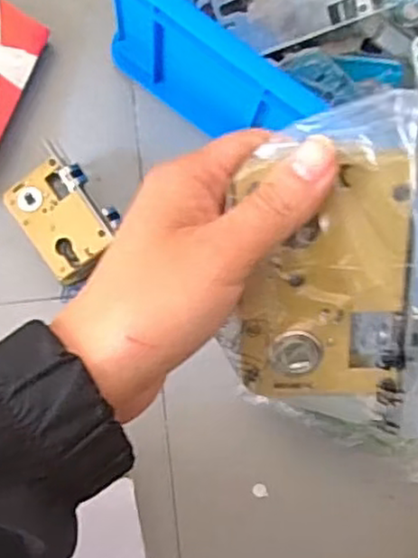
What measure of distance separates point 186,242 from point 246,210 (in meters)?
0.022

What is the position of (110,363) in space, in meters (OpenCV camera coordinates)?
(-0.030, 0.026, 0.205)

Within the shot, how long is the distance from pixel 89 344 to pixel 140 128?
0.492 metres

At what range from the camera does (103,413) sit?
0.204 m

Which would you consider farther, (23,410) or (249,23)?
(249,23)

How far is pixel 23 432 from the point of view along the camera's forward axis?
0.629 ft

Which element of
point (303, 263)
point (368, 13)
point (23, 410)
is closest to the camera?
point (23, 410)

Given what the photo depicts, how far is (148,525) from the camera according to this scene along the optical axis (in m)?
0.623

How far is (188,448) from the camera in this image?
0.626m

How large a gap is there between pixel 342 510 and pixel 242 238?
0.494 meters

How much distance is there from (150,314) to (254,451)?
17.62 inches

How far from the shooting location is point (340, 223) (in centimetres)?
24.2

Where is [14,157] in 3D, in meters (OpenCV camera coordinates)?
(-0.185, -0.114, 0.652)

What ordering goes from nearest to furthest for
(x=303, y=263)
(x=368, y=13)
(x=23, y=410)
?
(x=23, y=410) < (x=303, y=263) < (x=368, y=13)

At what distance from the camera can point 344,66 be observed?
606 millimetres

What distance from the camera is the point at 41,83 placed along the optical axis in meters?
0.662

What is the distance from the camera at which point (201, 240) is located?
0.722 feet

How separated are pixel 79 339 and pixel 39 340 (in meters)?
0.012

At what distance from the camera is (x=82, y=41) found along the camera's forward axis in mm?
669

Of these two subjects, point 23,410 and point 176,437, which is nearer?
point 23,410

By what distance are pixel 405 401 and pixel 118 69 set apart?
500 mm

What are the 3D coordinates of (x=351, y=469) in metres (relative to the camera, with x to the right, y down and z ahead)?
(0.133, 0.179, 0.636)

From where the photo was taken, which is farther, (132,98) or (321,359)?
(132,98)
